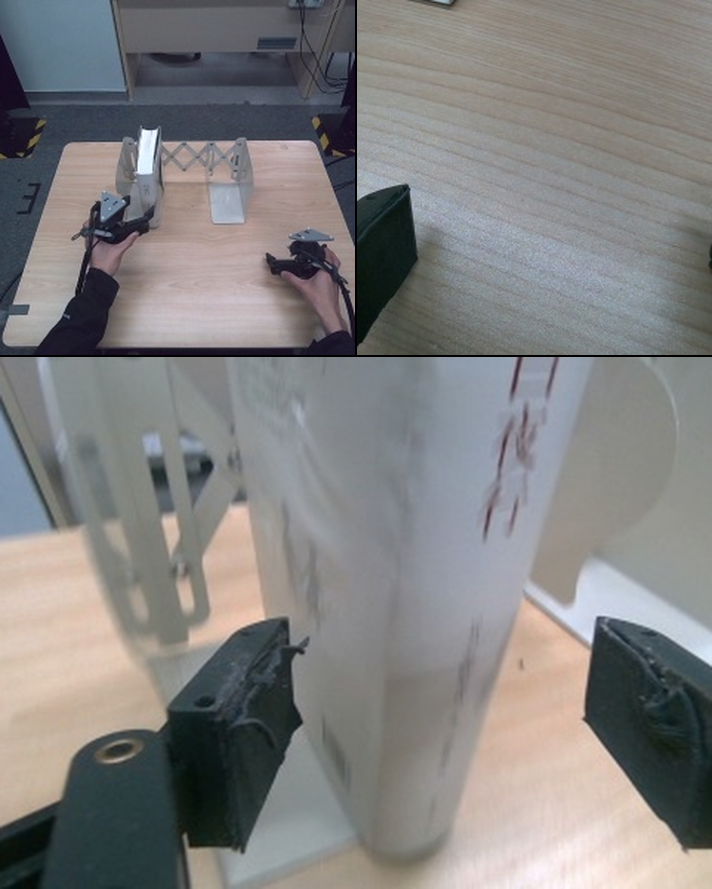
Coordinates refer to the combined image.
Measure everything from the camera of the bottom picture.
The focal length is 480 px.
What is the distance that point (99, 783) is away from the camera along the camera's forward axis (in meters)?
0.063

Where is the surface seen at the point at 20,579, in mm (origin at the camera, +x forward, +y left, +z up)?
(316, 209, 27)

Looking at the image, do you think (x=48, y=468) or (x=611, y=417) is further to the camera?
(x=48, y=468)

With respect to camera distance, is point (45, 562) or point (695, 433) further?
point (45, 562)

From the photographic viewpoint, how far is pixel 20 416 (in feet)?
3.802

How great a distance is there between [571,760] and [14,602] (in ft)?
1.053

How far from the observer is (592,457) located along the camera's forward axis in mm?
227

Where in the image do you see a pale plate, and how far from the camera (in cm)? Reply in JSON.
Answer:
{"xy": [652, 499], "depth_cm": 20.9}

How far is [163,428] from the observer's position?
0.657 feet

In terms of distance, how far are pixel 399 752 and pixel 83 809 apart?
0.329 feet

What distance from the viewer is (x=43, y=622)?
0.285 m

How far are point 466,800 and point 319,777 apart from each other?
6.4 centimetres

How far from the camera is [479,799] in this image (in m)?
0.204

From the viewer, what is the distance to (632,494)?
8.51 inches

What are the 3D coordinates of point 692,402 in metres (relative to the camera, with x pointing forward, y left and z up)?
(0.265, -0.196, 0.129)

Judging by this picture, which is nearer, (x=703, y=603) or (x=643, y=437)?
(x=643, y=437)

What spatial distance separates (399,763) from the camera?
15.0 cm

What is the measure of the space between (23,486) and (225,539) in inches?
46.09
